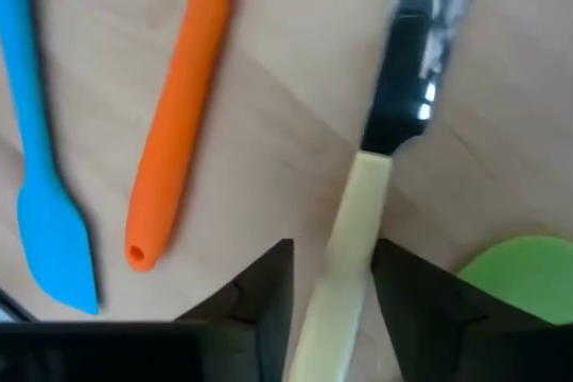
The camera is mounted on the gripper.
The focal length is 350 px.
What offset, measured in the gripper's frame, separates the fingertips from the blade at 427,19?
In the tool frame, the blade at 427,19 is offset from the fingertips by 1.8 cm right, 6.5 cm up and 1.1 cm back.
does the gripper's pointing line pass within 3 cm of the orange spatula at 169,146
no
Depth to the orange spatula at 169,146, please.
The depth of the orange spatula at 169,146 is 9.9 cm.
